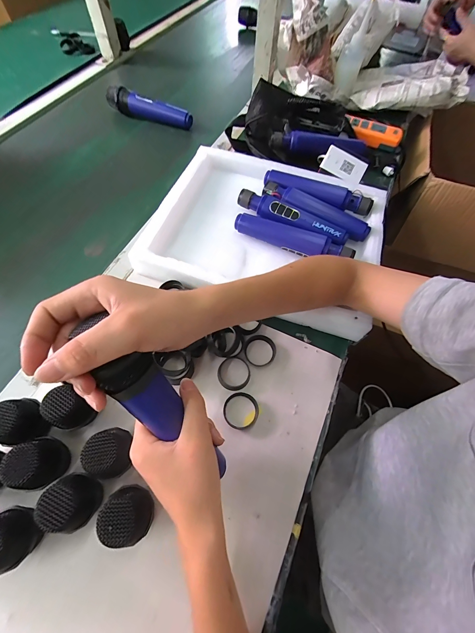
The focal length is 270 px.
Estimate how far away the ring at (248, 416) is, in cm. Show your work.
Opposite edges: (240, 391), (240, 430)
True size ≈ 4.9 cm
Apparent size = 430 - 391 = 39 px
Distance = focal length * true size / apparent size = 270 * 4.9 / 39 = 33.9 cm
